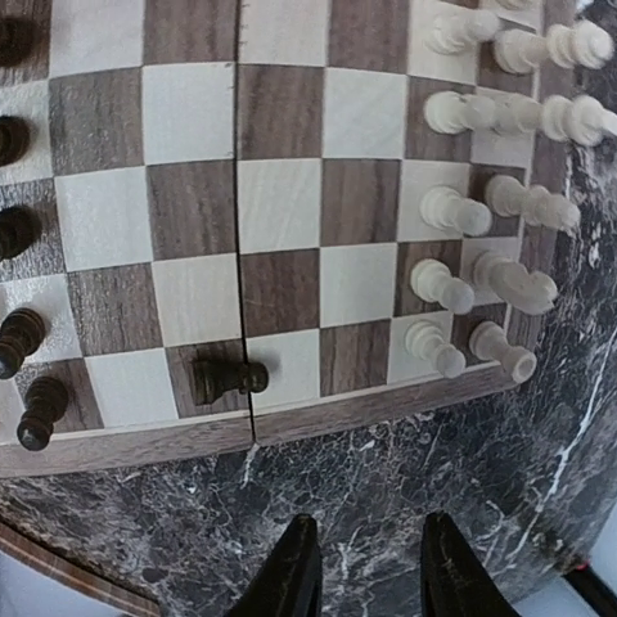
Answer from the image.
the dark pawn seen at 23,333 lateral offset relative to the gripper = 11 cm left.
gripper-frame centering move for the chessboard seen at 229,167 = 4 cm left, then 7 cm up.
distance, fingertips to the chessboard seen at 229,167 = 11 cm.
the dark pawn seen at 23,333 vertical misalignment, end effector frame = 3 cm up.
